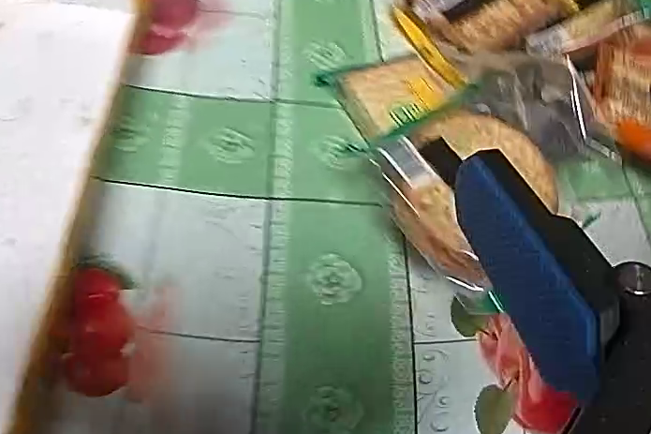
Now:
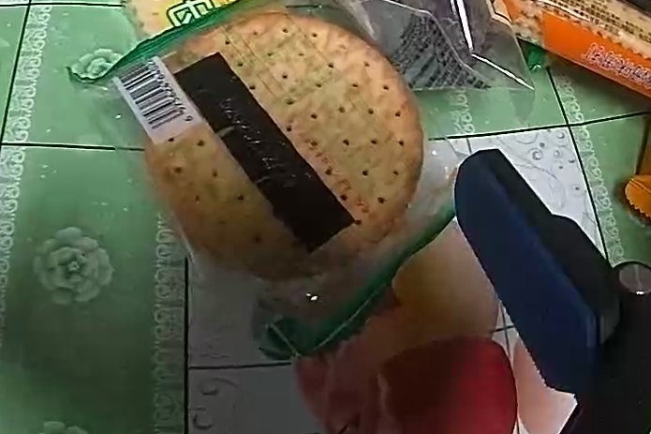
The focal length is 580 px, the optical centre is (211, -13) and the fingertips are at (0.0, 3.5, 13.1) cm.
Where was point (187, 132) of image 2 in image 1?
[429, 182]
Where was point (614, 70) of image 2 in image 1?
out of view
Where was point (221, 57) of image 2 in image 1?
[442, 139]
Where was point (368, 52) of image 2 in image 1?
[523, 139]
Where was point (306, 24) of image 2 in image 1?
[486, 121]
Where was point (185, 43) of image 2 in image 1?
[419, 130]
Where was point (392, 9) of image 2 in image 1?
[537, 112]
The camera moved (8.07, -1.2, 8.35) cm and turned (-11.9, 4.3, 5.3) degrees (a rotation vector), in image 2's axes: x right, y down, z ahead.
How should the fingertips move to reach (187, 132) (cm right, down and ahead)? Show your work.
In image 1: (429, 182)
Lens distortion: too large to triangulate
Depth by eye ≈ 14.2 cm
Right of the camera = (x - centre x) × depth / focal length = (187 - 211) × 14.2 / 580 = -0.6 cm
Down from the camera = (y - centre y) × depth / focal length = (132 - (-13)) × 14.2 / 580 = 3.5 cm
From the fingertips = (right, down, depth) - fingertips = (-0.6, 3.5, 14.2) - (0.0, 3.5, 13.1) = (-0.6, 0.0, 1.1) cm
If I closed now, would that point be between the fingertips? maybe
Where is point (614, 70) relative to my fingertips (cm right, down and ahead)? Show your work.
In image 1: out of view, so can't triangulate
Depth by eye ≈ 16.7 cm
Right of the camera ≈ 14.2 cm
Down from the camera ≈ 2.9 cm
From the fingertips = (right, down, depth) - fingertips = (14.2, 2.9, 16.7) - (0.0, 3.5, 13.1) = (14.2, -0.6, 3.6) cm
If I closed now, would that point be between the fingertips? no
